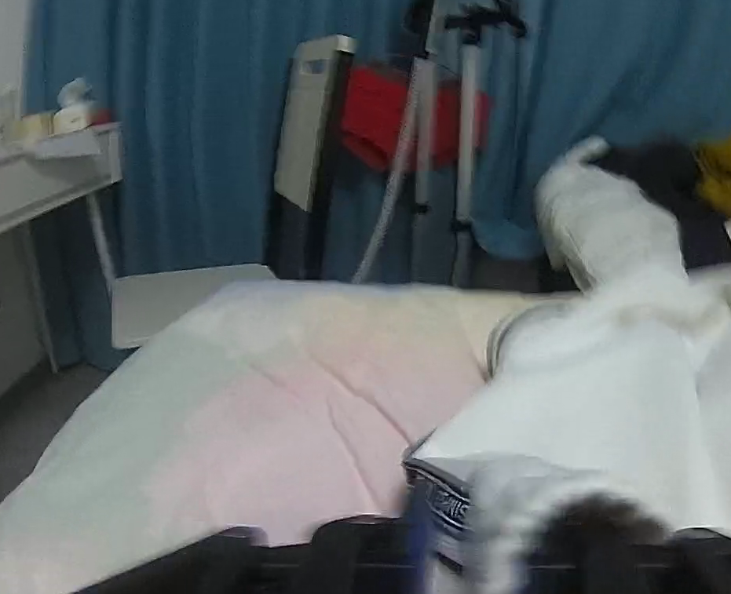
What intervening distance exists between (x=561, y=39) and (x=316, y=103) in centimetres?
68.6

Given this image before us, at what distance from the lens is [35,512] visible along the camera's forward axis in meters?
0.288

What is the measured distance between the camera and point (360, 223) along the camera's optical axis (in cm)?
159.1

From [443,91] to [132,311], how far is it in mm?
892

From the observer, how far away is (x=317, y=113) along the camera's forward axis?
116.7 cm

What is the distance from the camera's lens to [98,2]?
59.98 inches

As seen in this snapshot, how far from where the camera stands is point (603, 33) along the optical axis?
1.353m

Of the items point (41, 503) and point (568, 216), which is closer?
point (41, 503)

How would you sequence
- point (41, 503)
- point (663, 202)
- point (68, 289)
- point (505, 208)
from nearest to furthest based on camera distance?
point (41, 503)
point (663, 202)
point (505, 208)
point (68, 289)

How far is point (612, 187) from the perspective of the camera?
3.778 feet

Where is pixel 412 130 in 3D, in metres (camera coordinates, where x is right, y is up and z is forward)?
(0.099, 0.385, 1.327)

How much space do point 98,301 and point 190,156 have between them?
1.922 feet

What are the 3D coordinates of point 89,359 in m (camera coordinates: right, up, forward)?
(-0.990, -0.195, 1.922)

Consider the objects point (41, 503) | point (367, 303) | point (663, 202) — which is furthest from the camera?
point (663, 202)

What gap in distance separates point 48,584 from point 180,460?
0.384 ft

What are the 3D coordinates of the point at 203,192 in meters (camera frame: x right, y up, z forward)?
(-0.487, 0.312, 1.695)

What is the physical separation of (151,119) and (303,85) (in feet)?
1.940

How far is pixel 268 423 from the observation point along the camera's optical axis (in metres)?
0.365

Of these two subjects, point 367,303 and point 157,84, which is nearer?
point 367,303

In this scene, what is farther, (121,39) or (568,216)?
(121,39)

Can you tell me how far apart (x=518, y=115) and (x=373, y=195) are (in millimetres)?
439

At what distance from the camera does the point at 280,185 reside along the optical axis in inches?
56.09

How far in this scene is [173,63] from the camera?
5.161 feet
